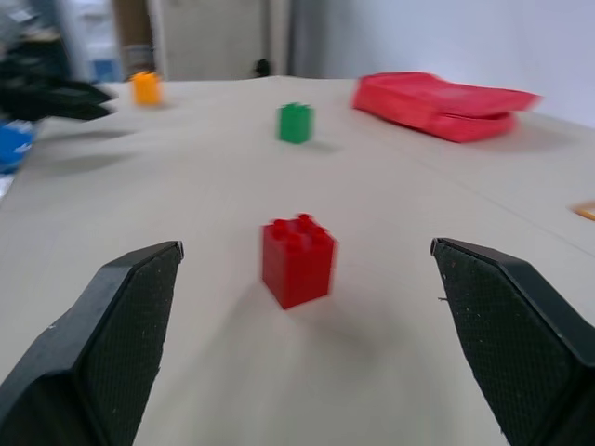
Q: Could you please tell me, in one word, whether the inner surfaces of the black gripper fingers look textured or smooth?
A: Textured
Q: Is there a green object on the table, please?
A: Yes, there is.
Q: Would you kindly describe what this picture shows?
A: A red toy block with studs on top stands on a pale table between two black gripper fingers, with a green block, an orange object and a red fabric item farther back.
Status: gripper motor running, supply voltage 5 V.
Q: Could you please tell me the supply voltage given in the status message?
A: The supply voltage is 5 V.
